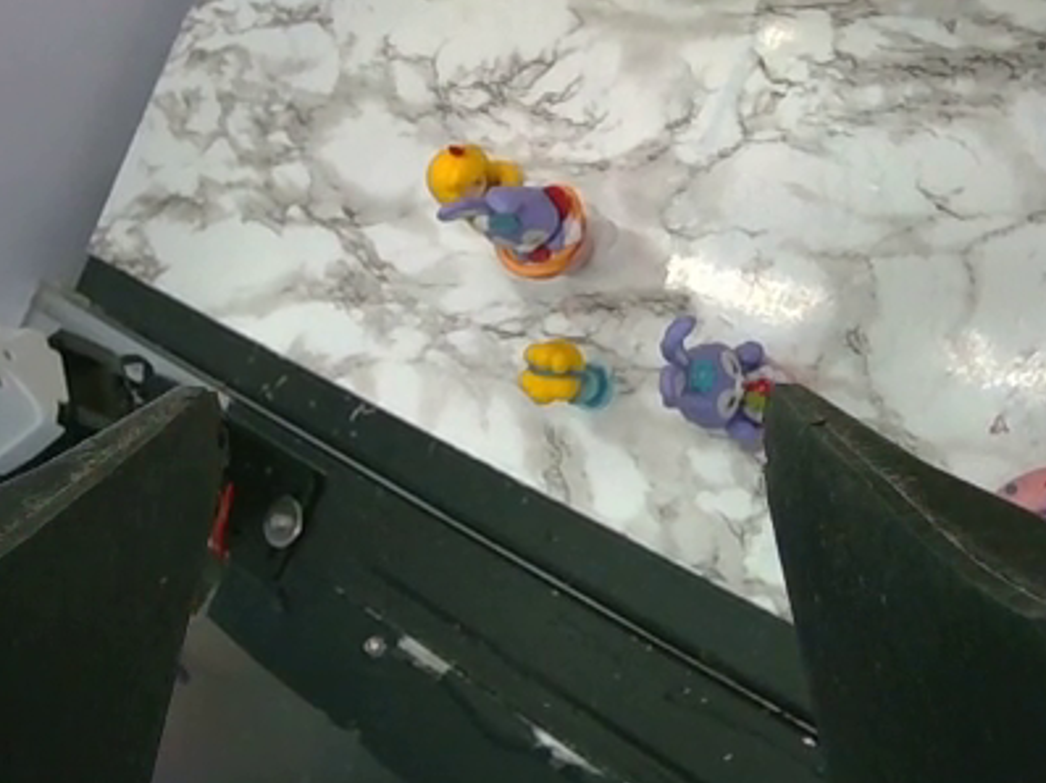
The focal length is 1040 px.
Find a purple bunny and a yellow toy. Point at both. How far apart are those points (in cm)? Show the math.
Purple bunny: pixel (708, 377), depth: about 42.8 cm
Yellow toy: pixel (555, 369), depth: about 48.1 cm
Difference across the image: about 6.2 cm
Depth difference = 48.1 - 42.8 = 5.3 cm
Straight-line distance = sqrt(difference across the image^2 + depth difference^2) = sqrt(6.2^2 + 5.3^2) = 8.2 cm
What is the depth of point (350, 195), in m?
0.670
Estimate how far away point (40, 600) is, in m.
0.094
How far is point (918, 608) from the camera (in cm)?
9.0
